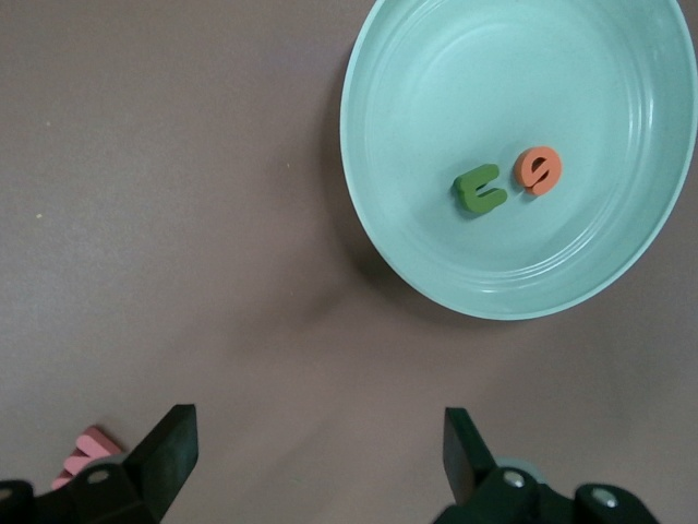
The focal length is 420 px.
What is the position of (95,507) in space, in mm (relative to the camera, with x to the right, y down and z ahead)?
(-59, 56, 96)

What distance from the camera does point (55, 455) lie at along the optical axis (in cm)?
22.6

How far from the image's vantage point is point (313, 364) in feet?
0.797

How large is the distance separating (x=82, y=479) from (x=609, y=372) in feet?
0.984

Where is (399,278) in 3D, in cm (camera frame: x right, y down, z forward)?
(2.7, 0.9, 24.2)

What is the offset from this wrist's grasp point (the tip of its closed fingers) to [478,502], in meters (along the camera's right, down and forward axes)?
(0.039, -0.006, -0.069)

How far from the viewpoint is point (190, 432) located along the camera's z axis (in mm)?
144

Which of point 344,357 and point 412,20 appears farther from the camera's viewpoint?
point 344,357

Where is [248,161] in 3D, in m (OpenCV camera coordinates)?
(-0.053, -0.052, 0.215)

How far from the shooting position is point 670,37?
0.221 m

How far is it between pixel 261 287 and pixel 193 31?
130mm

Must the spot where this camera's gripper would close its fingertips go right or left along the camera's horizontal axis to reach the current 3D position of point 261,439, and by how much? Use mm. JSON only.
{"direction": "left", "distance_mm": 42}

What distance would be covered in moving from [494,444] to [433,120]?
0.209 m

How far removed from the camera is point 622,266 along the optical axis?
0.781 ft

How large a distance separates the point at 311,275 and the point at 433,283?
66mm

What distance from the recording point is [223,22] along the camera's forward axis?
0.201m

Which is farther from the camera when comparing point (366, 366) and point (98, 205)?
point (366, 366)

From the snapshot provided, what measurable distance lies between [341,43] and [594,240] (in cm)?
18.3

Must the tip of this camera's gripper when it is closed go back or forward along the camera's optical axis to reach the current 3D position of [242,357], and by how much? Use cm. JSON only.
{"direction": "forward", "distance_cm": 7.1}

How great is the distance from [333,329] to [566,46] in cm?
20.3

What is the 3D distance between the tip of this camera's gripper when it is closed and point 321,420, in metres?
0.094

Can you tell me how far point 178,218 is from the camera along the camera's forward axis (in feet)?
0.704

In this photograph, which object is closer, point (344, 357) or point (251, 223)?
point (251, 223)

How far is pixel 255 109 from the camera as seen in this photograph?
0.211 meters

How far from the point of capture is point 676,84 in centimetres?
22.8
